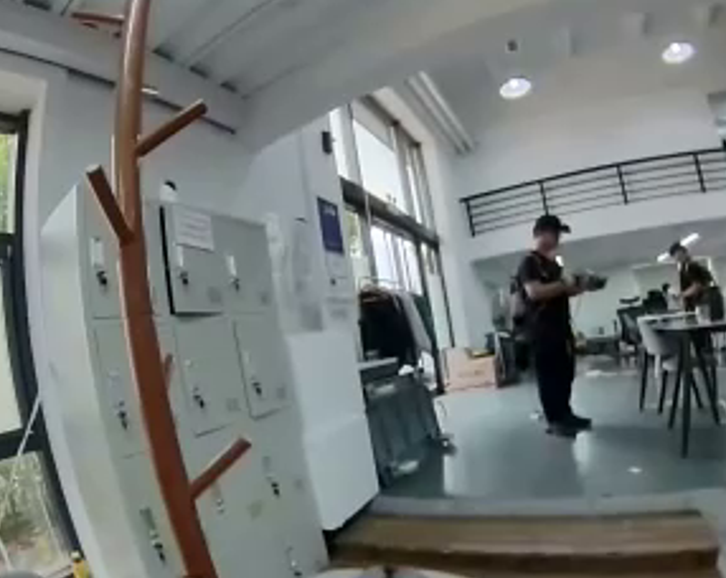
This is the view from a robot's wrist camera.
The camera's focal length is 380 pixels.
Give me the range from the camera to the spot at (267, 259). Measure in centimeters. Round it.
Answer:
182 cm
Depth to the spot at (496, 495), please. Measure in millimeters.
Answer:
1737 mm
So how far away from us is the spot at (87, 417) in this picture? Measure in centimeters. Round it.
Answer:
110 cm
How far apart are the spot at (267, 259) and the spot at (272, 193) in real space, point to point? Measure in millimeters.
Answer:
1017 mm
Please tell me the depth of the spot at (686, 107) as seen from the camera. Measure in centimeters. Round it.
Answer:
440 cm
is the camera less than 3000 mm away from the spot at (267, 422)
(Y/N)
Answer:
Y
